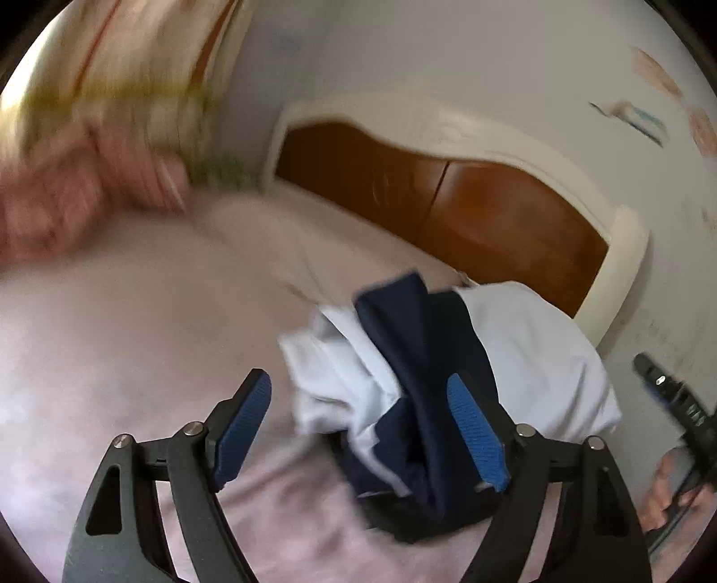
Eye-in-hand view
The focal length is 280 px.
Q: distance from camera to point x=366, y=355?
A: 16.4cm
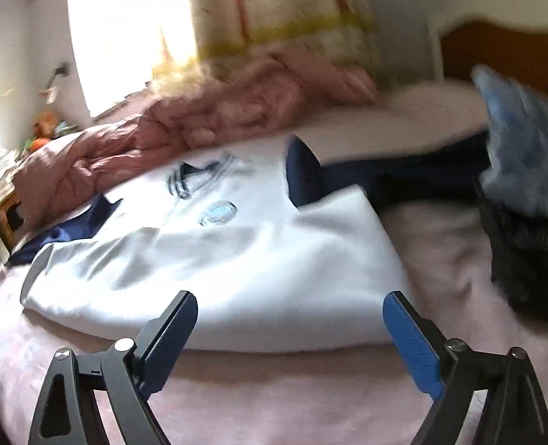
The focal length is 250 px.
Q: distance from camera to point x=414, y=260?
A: 19.1cm
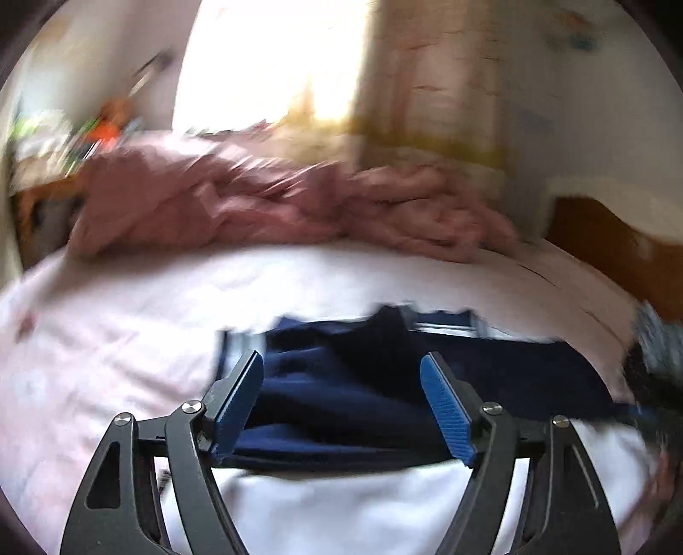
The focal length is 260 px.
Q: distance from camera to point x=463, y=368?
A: 29.1cm
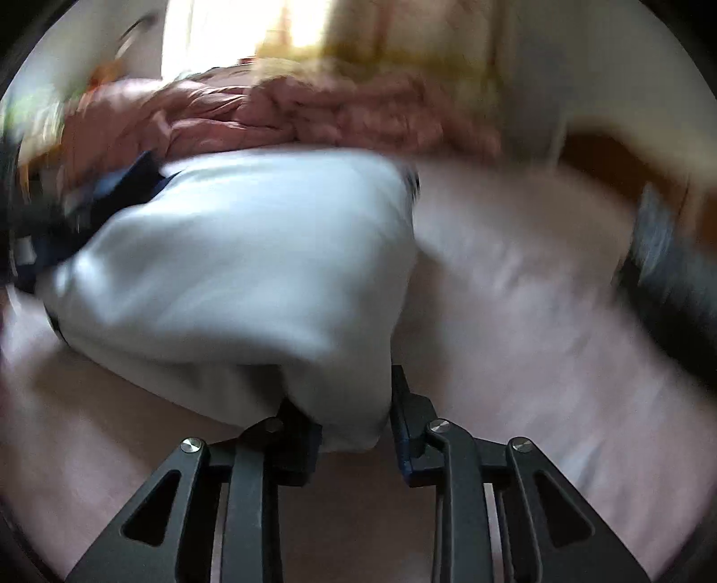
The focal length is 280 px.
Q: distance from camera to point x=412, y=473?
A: 6.3cm
